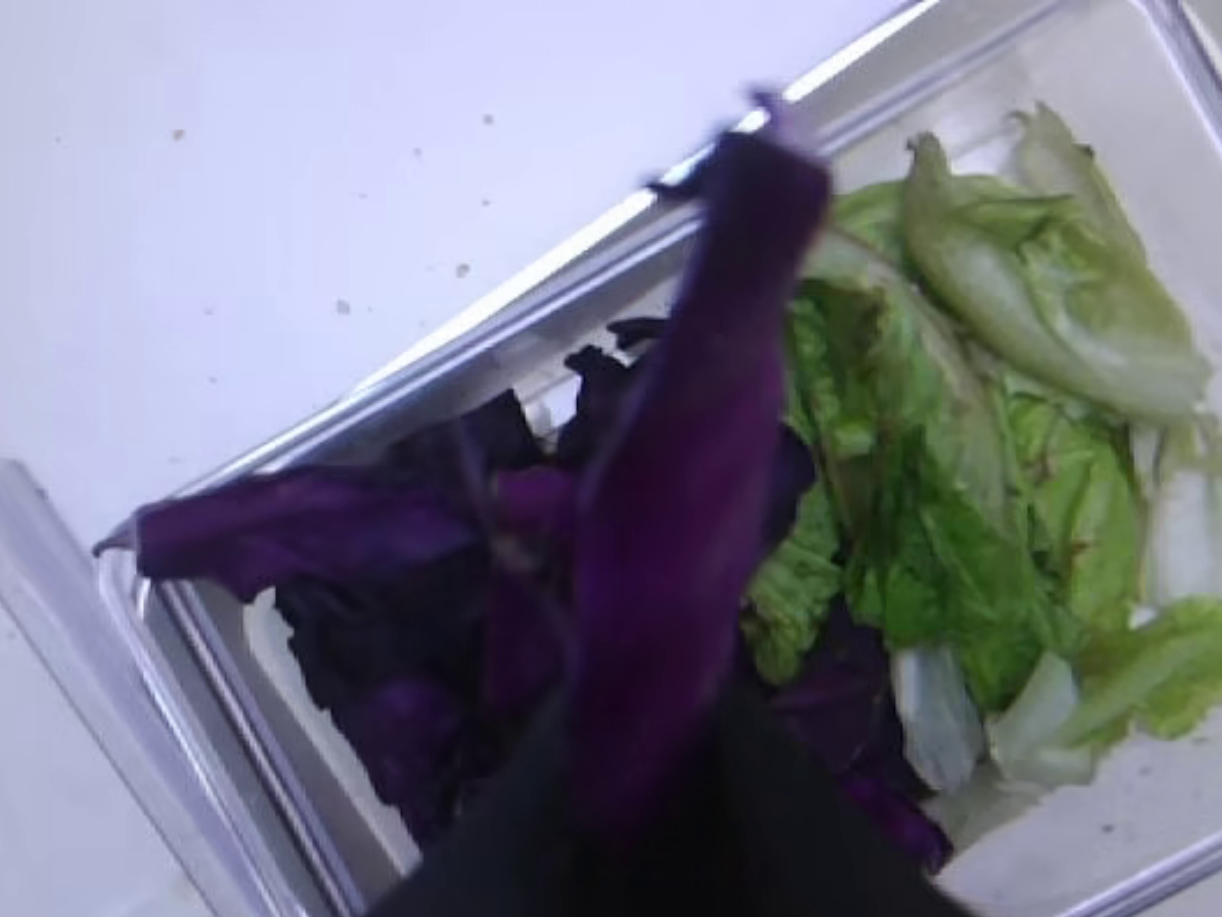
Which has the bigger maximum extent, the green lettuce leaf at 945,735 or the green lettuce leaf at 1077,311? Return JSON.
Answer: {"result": "green lettuce leaf at 1077,311"}
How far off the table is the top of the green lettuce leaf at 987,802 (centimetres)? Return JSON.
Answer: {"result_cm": 1.7}
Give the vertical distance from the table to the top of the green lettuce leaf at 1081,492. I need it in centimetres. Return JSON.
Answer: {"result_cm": 1.8}
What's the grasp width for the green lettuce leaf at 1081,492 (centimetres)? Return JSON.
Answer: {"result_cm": 2.0}
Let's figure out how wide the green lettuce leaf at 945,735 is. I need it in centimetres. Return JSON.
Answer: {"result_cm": 1.3}
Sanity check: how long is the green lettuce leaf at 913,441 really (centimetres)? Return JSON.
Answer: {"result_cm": 8.9}
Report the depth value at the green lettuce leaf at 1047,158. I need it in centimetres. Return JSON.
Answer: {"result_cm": 21.5}
